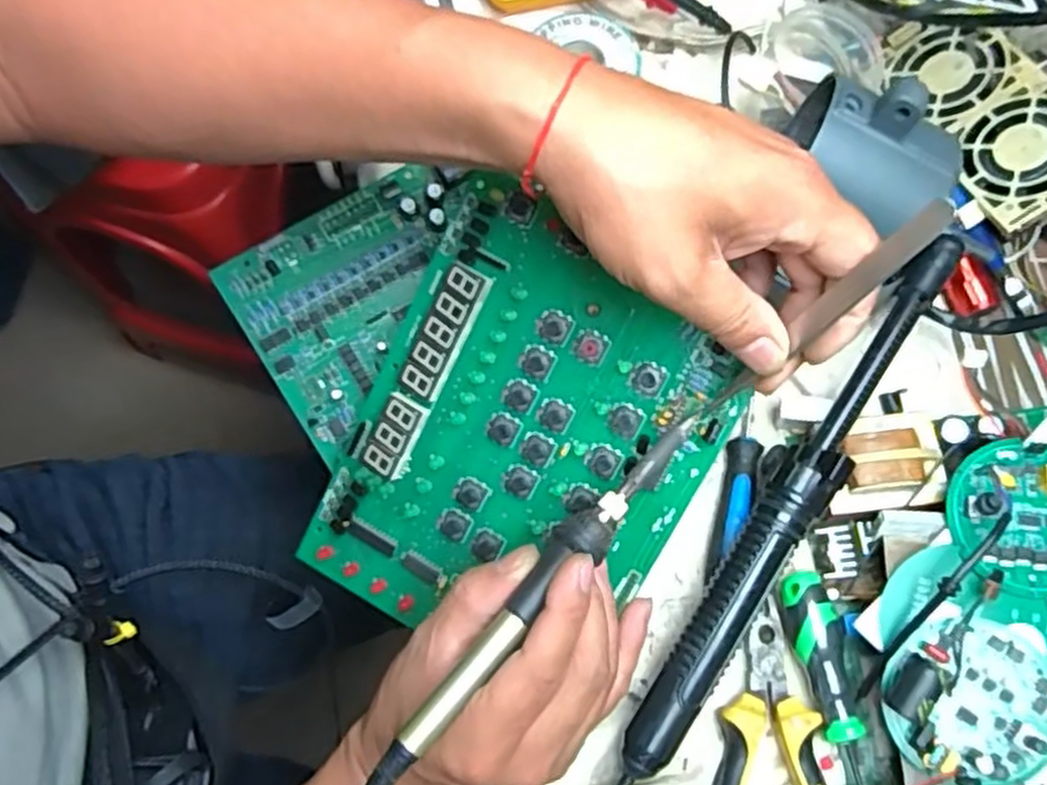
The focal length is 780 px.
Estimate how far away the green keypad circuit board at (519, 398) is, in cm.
36.7
